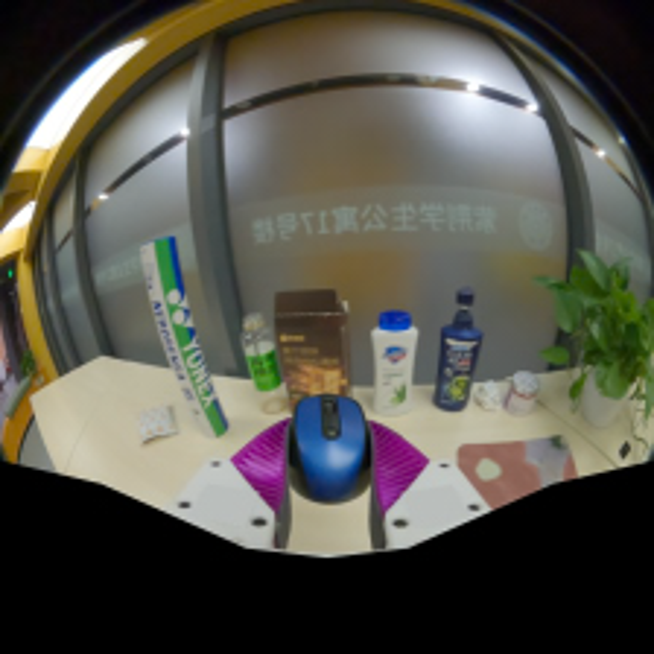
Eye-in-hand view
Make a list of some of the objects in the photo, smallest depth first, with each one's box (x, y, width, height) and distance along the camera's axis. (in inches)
1. shuttlecock tube: [140, 236, 88, 199]; 12.8 in
2. small white jar: [505, 371, 35, 44]; 14.5 in
3. dark blue pump bottle: [432, 286, 53, 126]; 15.6 in
4. white bottle with blue cap: [371, 309, 47, 106]; 16.3 in
5. brown box: [274, 289, 76, 120]; 17.2 in
6. small white packet: [137, 406, 41, 38]; 17.8 in
7. green labeled plastic bottle: [242, 312, 47, 103]; 18.2 in

